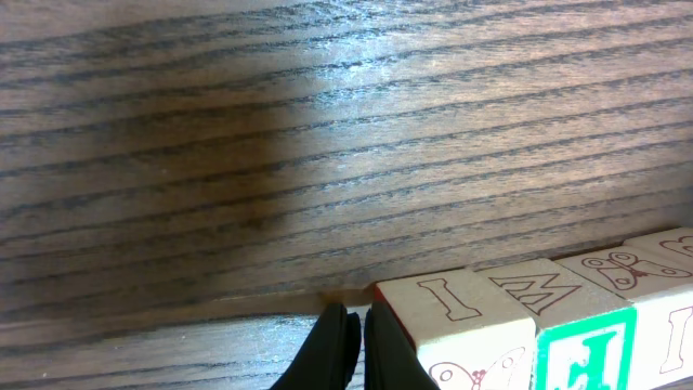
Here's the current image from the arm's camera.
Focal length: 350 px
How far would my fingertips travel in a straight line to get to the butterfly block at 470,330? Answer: 1.3 inches.
